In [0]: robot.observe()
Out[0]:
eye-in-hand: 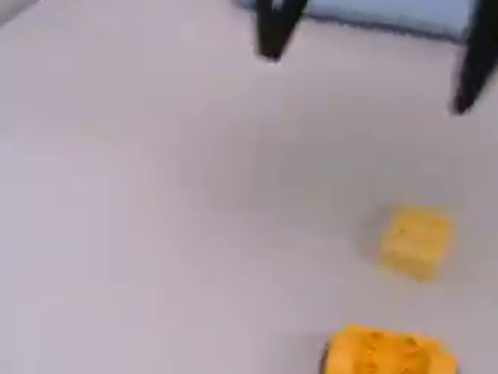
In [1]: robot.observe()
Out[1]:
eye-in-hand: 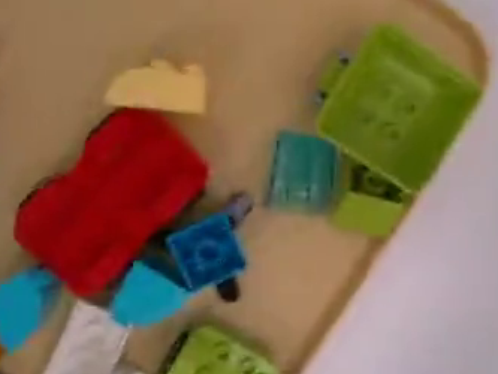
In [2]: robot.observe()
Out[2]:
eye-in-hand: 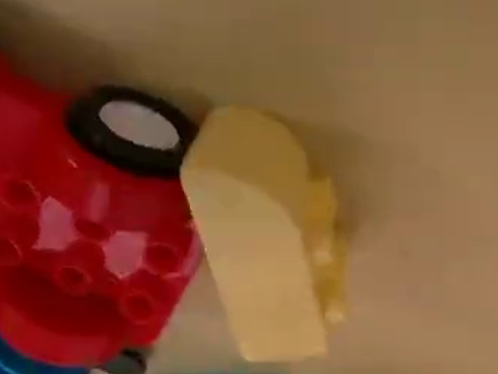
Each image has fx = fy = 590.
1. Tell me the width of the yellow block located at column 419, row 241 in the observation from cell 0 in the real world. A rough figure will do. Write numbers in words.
Thirty-six millimetres.
